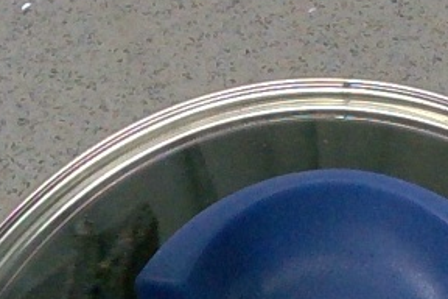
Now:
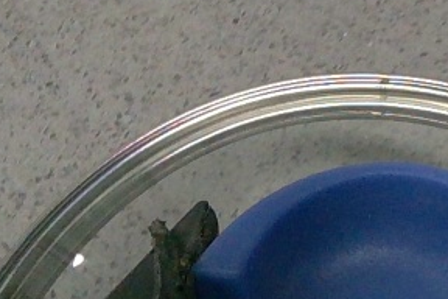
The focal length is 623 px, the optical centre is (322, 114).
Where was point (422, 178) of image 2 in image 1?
moved
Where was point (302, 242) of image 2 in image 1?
moved
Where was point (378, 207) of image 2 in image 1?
moved
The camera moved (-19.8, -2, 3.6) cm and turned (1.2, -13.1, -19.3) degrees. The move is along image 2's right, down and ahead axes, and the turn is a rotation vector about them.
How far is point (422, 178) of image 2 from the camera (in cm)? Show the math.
Match in image 1: it moved, so can't triangulate
Estimated depth ≈ 8.9 cm
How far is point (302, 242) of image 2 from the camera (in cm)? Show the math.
Match in image 1: it moved, so can't triangulate
Estimated depth ≈ 8.9 cm
